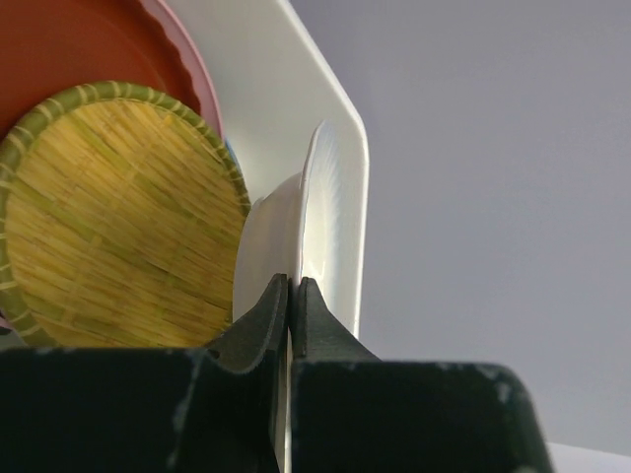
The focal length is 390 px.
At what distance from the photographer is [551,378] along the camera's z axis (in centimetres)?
69.3

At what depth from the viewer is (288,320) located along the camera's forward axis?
105 millimetres

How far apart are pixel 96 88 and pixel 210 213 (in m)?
0.109

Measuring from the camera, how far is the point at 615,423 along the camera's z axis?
74.0cm

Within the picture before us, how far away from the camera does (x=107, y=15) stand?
8.10 inches

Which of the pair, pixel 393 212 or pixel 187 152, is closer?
pixel 187 152

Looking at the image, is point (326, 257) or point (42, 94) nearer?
point (42, 94)

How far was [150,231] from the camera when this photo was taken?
0.238 m

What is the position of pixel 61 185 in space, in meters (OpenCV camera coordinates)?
(-0.120, -0.025, 0.182)

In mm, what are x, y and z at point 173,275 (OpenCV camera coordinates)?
(-92, 24, 251)

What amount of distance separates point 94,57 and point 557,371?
31.02 inches

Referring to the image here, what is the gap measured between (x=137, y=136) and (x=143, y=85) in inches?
1.30

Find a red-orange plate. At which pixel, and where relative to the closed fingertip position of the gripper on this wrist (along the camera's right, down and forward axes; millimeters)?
(79, 48), offset (-114, -115, 46)

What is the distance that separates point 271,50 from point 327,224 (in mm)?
139

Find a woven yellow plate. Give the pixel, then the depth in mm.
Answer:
(118, 217), 218 mm

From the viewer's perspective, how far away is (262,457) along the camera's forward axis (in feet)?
0.242

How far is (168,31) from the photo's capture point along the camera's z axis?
0.229 m

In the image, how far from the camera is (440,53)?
1.077ft

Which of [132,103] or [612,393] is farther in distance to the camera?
[612,393]
